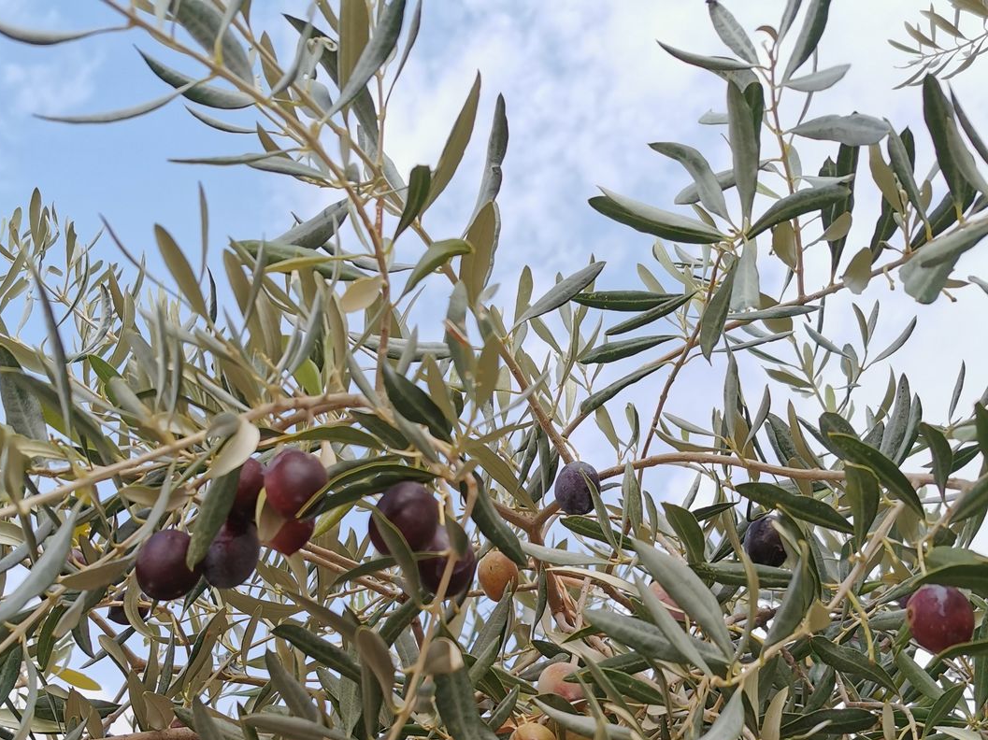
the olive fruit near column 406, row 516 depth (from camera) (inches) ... 17
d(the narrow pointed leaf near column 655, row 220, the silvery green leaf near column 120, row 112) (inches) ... 7
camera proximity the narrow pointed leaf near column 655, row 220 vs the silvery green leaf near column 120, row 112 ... silvery green leaf
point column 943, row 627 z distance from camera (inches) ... 18
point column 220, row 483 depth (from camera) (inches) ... 17
